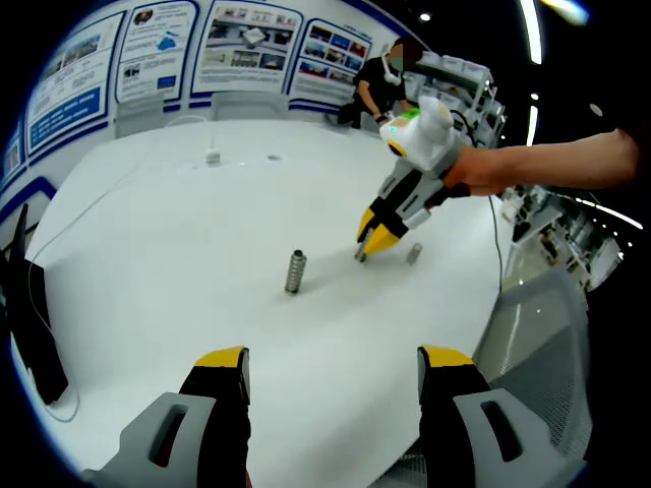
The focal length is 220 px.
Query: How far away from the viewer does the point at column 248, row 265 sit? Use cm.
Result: roughly 24.9cm
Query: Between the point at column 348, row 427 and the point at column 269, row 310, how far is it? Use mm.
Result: roughly 142mm
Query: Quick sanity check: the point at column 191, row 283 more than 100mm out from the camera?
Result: yes
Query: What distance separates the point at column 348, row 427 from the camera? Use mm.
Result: roughly 141mm
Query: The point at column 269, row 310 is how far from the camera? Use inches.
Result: roughly 8.4in
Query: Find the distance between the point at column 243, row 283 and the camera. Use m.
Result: roughly 0.229m
